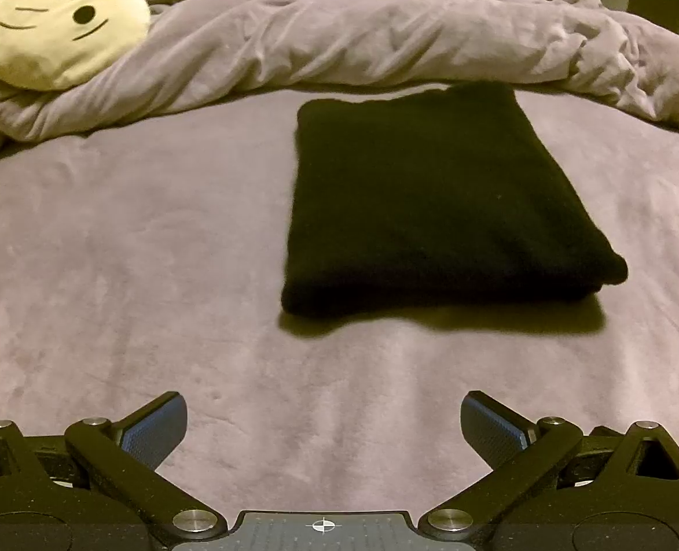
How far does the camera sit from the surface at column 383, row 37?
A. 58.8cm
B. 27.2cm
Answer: A. 58.8cm
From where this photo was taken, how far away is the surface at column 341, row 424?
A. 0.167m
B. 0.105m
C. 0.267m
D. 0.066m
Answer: C. 0.267m
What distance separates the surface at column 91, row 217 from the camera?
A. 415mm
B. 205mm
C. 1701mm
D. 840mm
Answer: A. 415mm
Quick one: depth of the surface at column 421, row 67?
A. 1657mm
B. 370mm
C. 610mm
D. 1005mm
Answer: C. 610mm
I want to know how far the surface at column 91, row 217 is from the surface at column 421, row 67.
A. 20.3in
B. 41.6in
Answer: A. 20.3in
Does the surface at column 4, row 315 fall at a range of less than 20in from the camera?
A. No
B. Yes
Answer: B. Yes
